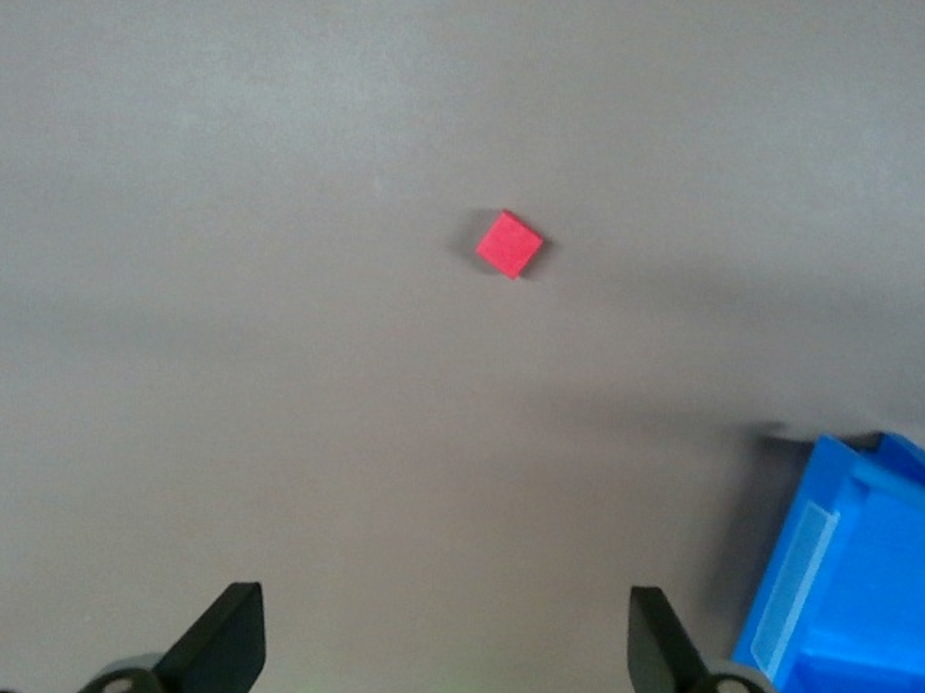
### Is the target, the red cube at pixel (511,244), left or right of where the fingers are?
right

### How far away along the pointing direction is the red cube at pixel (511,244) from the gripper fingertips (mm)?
268

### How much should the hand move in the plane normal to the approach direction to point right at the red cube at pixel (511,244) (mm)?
right 26 and up 138

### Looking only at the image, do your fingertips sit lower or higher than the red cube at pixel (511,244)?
lower

